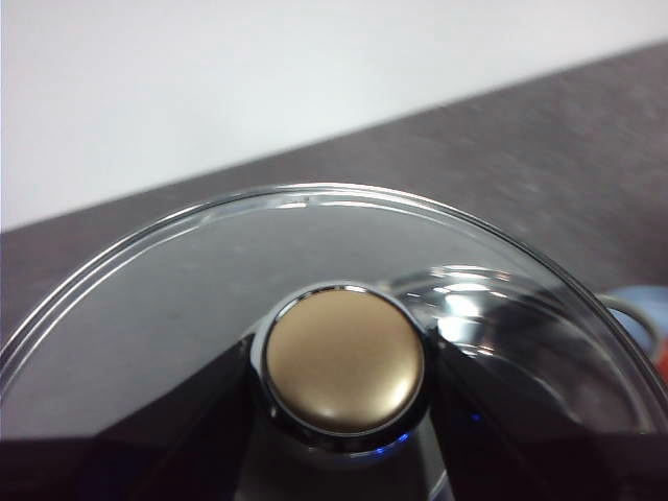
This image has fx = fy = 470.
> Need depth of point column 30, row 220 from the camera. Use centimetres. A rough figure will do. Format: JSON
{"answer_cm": 71}
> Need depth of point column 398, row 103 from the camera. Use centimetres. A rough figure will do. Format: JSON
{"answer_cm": 81}
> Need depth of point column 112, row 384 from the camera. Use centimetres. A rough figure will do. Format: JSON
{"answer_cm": 16}
